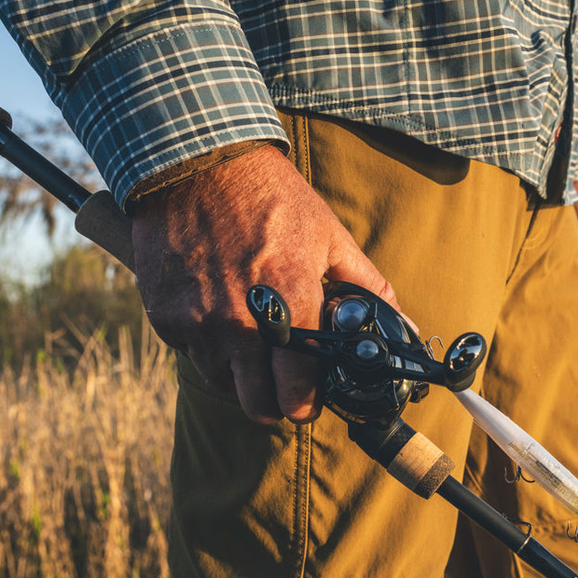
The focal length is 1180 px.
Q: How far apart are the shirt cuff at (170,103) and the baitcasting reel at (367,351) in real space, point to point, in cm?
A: around 15.2 cm
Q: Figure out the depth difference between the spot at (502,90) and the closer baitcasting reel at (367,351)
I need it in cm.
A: around 11.2 cm
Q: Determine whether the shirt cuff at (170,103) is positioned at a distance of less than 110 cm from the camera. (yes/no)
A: yes
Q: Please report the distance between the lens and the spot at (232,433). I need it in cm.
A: around 60.8 cm
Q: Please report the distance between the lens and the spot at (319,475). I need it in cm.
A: around 60.6 cm
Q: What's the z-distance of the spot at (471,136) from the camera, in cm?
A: around 63.9 cm
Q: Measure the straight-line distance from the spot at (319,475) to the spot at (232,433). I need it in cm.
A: around 5.0 cm
